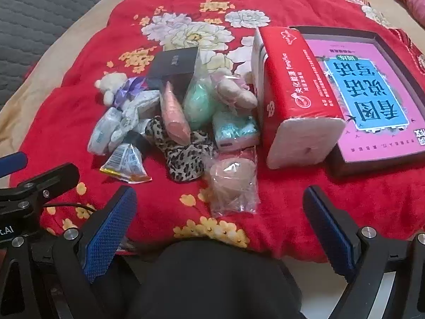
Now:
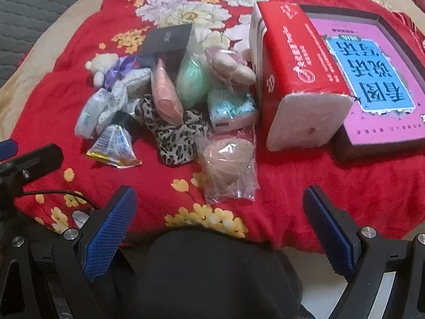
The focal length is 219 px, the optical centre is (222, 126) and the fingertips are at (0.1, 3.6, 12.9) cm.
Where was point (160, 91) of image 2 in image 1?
[170, 114]
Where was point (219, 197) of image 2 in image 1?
[224, 211]
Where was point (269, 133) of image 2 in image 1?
[269, 153]
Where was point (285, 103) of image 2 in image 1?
[283, 127]
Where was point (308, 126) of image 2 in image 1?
[305, 147]
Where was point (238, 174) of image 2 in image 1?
[241, 190]
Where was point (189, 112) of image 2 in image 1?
[196, 132]
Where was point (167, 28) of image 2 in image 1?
[174, 51]
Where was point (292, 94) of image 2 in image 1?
[289, 119]
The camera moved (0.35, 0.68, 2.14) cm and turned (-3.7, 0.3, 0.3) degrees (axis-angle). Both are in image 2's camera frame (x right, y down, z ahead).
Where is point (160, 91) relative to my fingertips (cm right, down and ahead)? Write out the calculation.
Match in image 1: (170, 114)
Lens distortion: small
Corrected for the turn = (170, 114) rotated by (3.7, -0.3, -0.3) degrees = (168, 100)
Parallax in y = 100 - 91 = 9 px, too small to triangulate
Estimated depth ≈ 21.0 cm
Right of the camera ≈ -6.2 cm
Down from the camera ≈ -3.5 cm
Offset = (right, down, depth) - fingertips = (-6.2, -3.5, 21.0) - (0.1, 3.6, 12.9) = (-6.3, -7.1, 8.1) cm
Between the fingers? no
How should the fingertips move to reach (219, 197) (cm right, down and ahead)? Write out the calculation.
Match in image 1: (224, 211)
Lens distortion: small
Corrected for the turn = (224, 211) rotated by (3.7, -0.3, -0.3) degrees = (223, 195)
Parallax in x = 223 - 219 = 4 px, too small to triangulate
Estimated depth ≈ 19.6 cm
Right of the camera ≈ -0.2 cm
Down from the camera ≈ 6.7 cm
Offset = (right, down, depth) - fingertips = (-0.2, 6.7, 19.6) - (0.1, 3.6, 12.9) = (-0.3, 3.1, 6.7) cm
Between the fingers? no
